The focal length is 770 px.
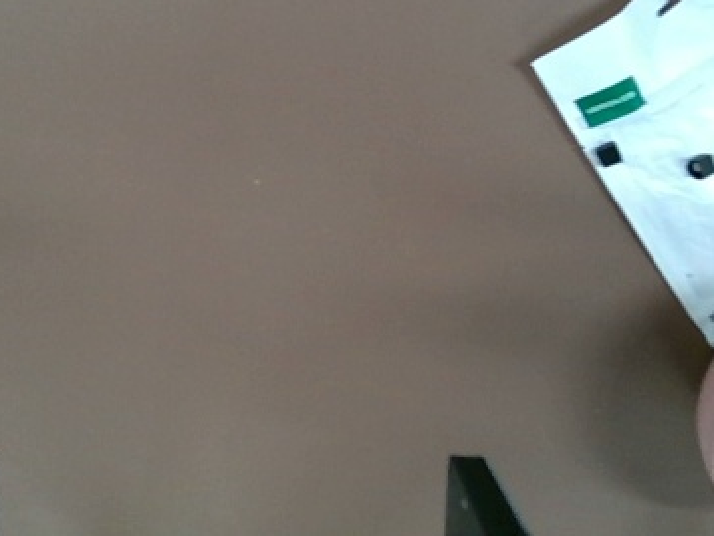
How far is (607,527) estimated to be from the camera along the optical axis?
68.1 centimetres

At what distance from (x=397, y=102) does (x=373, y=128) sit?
2.5 cm

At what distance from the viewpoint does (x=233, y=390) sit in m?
0.62

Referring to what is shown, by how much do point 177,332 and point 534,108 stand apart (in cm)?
31.5

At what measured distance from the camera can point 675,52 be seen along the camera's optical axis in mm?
531

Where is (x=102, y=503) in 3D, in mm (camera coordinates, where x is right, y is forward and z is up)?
(-216, 650, -198)

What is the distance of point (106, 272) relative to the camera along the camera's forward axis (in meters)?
0.57

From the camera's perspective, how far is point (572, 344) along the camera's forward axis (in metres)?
0.62

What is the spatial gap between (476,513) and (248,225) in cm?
45.2

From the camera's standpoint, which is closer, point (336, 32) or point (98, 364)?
point (336, 32)

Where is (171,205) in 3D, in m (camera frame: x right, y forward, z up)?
(-0.138, 0.558, 0.046)

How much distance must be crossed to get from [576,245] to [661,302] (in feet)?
0.27

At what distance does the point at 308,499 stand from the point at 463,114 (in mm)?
341

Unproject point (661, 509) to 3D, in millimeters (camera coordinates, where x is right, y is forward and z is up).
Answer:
(247, 677, -196)

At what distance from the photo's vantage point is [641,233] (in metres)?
0.58

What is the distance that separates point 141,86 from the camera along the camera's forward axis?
52.4cm

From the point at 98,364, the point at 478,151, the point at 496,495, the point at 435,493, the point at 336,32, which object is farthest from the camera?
the point at 435,493

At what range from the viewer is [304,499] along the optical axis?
2.157ft

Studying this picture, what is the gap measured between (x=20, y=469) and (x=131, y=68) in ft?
1.16

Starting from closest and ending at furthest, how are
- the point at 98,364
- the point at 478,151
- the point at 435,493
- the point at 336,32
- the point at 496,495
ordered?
the point at 496,495 < the point at 336,32 < the point at 478,151 < the point at 98,364 < the point at 435,493

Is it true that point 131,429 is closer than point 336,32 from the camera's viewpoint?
No

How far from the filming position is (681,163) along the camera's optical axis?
1.843ft

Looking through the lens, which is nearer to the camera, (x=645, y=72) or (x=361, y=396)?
(x=645, y=72)
